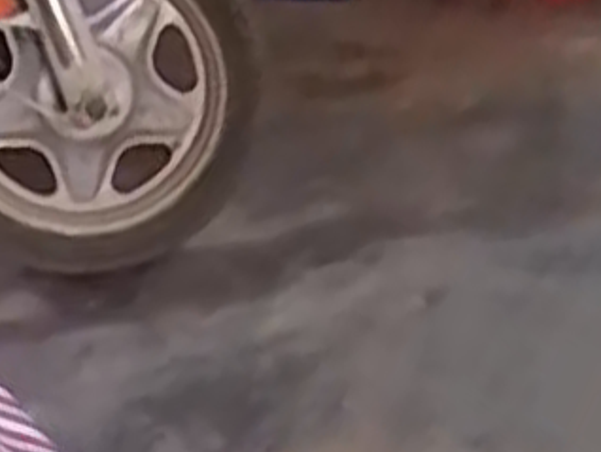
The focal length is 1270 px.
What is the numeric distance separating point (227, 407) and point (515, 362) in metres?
0.272

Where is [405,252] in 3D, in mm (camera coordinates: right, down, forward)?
(126, 32, 1524)

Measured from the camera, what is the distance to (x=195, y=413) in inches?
46.98

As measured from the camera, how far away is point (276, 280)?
139.2 centimetres

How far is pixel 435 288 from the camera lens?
1.389m

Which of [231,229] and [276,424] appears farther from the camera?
[231,229]

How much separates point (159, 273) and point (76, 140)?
0.177 meters

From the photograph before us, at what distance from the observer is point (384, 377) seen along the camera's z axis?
4.068ft

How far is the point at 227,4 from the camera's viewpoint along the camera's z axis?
1445 millimetres

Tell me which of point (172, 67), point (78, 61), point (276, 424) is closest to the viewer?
point (276, 424)

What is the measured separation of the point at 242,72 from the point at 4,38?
0.267 m

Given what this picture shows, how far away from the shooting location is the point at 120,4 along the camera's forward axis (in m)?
1.420

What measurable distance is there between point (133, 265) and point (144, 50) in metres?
0.247

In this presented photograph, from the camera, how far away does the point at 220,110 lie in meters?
1.464

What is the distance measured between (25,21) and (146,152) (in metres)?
0.244

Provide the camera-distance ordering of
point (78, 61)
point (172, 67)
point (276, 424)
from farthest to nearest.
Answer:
point (172, 67) > point (78, 61) > point (276, 424)

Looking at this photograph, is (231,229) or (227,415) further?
(231,229)

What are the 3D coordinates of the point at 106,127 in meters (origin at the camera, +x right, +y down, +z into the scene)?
(-0.215, -0.109, 1.411)

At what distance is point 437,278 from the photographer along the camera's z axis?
1.423 metres

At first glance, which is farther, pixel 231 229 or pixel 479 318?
pixel 231 229

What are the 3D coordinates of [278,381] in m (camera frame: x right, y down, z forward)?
(-0.021, 0.148, 1.215)

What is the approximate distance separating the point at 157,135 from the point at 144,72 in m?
0.075

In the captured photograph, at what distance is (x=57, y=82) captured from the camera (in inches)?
54.03
